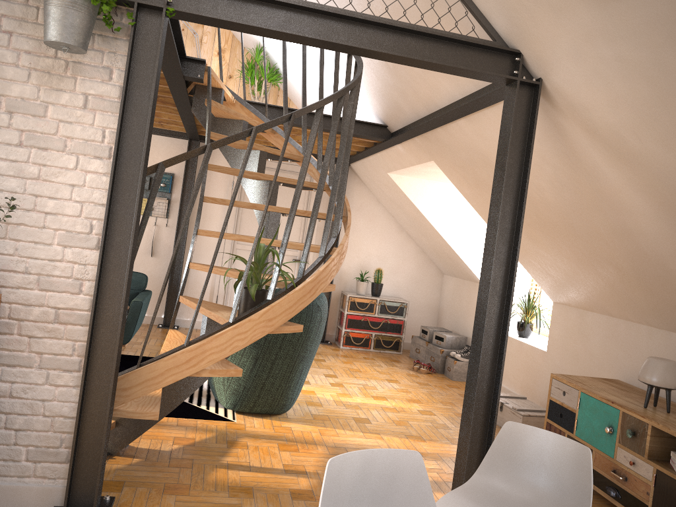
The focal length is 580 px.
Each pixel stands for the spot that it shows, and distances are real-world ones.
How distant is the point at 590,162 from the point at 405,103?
5.93ft

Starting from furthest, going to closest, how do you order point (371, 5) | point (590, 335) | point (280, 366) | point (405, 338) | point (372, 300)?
point (405, 338), point (372, 300), point (590, 335), point (280, 366), point (371, 5)

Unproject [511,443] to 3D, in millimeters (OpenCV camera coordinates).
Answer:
(607, 749, 2042)

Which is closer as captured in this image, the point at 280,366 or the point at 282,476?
the point at 282,476

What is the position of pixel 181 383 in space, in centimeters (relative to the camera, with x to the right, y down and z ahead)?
(-91, 90, 341)

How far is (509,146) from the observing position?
3026 millimetres

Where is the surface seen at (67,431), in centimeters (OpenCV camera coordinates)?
(-125, 94, 271)

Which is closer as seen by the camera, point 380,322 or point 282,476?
point 282,476

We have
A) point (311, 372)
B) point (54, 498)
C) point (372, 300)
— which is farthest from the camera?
point (372, 300)

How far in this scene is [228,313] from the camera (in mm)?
3448

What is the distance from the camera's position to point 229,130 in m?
4.56

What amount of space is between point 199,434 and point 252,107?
2.68 metres

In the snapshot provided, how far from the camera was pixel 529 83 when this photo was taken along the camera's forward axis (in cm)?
306

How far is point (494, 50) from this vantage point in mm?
3045

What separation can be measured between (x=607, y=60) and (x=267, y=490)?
9.00ft

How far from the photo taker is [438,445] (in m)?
4.29

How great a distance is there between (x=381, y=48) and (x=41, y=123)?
165 centimetres

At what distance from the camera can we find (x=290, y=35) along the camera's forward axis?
282 cm

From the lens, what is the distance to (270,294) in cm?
323

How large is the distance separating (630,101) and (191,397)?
3.69m

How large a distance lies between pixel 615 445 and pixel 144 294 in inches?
167

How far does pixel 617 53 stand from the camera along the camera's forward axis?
98.7 inches

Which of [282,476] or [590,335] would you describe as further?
[590,335]
